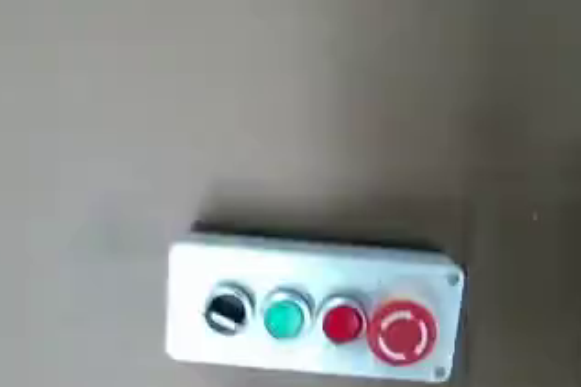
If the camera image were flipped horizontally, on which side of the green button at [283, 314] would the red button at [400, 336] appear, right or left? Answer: Left.
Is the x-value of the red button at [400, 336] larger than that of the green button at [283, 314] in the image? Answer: Yes.
